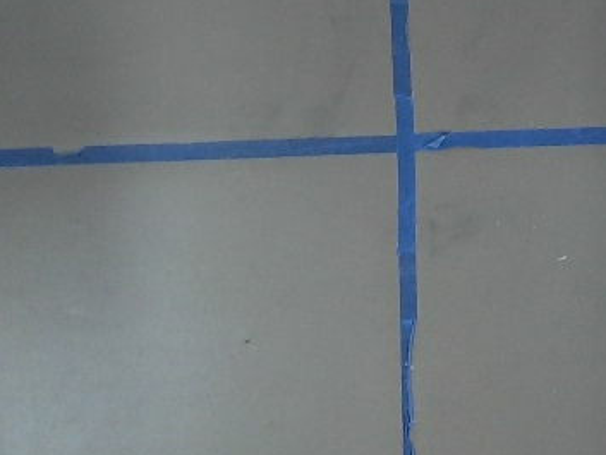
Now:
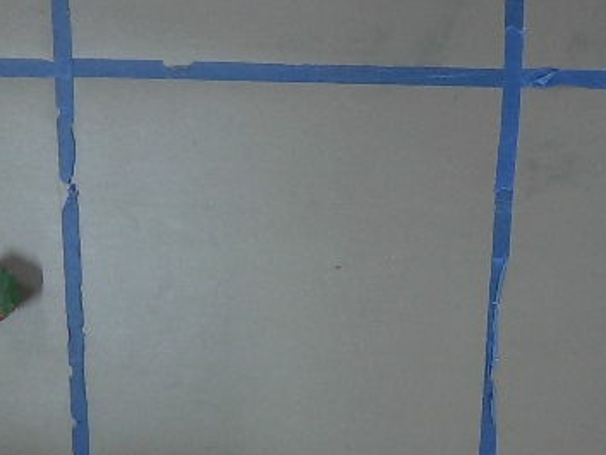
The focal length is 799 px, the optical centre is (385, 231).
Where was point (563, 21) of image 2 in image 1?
[450, 85]
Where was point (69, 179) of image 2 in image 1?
out of view
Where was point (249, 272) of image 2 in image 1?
[156, 353]
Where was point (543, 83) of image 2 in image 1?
[436, 146]
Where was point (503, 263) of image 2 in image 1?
[412, 325]
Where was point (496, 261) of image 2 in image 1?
[405, 323]
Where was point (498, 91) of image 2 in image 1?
[393, 157]
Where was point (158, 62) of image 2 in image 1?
[48, 149]
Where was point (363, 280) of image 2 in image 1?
[272, 353]
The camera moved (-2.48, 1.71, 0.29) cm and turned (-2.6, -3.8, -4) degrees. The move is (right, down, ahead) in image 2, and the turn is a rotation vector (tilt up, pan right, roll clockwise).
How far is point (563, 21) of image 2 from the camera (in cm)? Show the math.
In image 1: (450, 85)
Lens distortion: small
Without the rotation = (450, 85) rotated by (2.6, 3.8, 4) degrees = (516, 53)
Shift in x = 516 - 563 = -47 px
Pixels from centre = 516 - 385 = 131 px
Depth = (focal length × move right - pixels from centre × move ahead) / shift = (799 × (-2.48) - 131 × 0.29) / (-47) = (-1981.52 - 37.99) / (-47) = -2019.51 / (-47) = 43.0 cm
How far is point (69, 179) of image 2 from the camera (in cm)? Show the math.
In image 1: out of view, so can't triangulate
Estimated depth ≈ 44.6 cm
